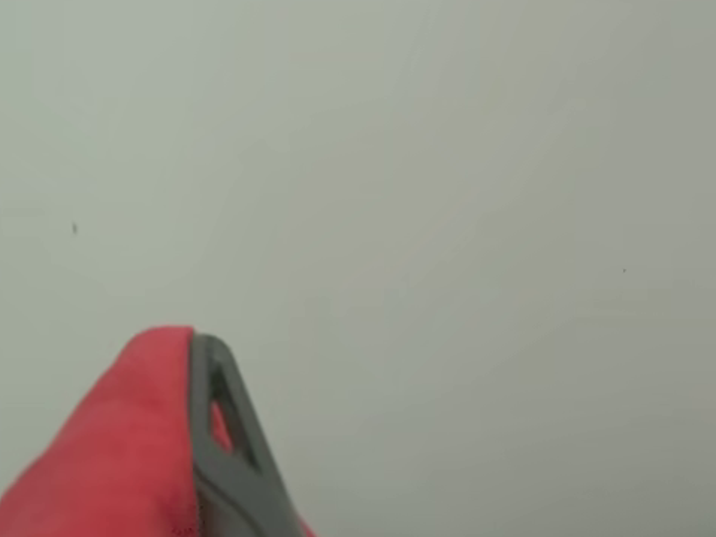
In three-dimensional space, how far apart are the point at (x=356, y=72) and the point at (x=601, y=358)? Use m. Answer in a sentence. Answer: The point at (x=601, y=358) lies at a distance from the point at (x=356, y=72) of about 0.391 m.
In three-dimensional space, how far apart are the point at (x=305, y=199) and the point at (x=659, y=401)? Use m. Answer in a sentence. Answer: The point at (x=659, y=401) lies at a distance from the point at (x=305, y=199) of about 0.450 m.
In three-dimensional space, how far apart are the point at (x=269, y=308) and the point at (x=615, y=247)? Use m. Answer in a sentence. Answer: The point at (x=615, y=247) lies at a distance from the point at (x=269, y=308) of about 0.359 m.
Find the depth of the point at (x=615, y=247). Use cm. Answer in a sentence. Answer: The camera sees the point at (x=615, y=247) at a depth of 80.4 cm.
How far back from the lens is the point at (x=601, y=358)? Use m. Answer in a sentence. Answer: The depth of the point at (x=601, y=358) is 0.818 m.
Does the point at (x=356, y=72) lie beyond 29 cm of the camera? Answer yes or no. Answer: Yes.
